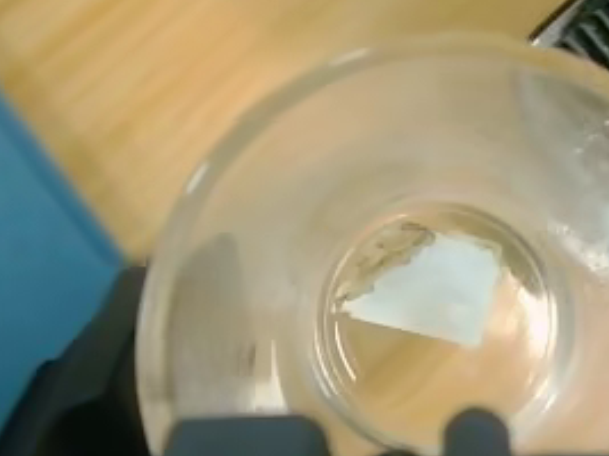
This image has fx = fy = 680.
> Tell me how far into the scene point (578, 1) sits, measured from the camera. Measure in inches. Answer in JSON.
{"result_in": 7.3}
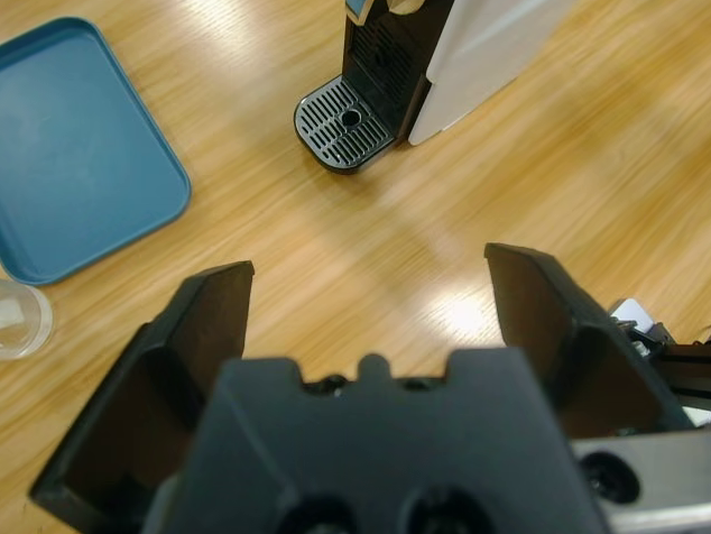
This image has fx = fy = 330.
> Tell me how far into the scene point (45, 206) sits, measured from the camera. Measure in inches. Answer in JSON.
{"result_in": 11.9}
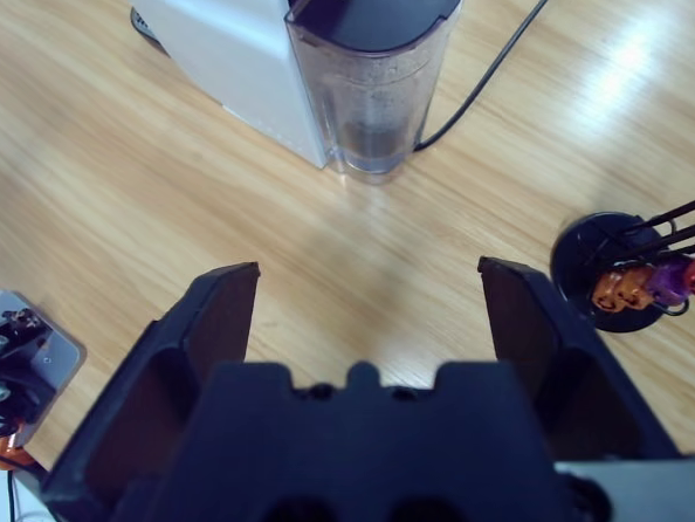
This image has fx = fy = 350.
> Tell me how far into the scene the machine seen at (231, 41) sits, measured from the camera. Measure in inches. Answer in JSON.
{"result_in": 9.2}
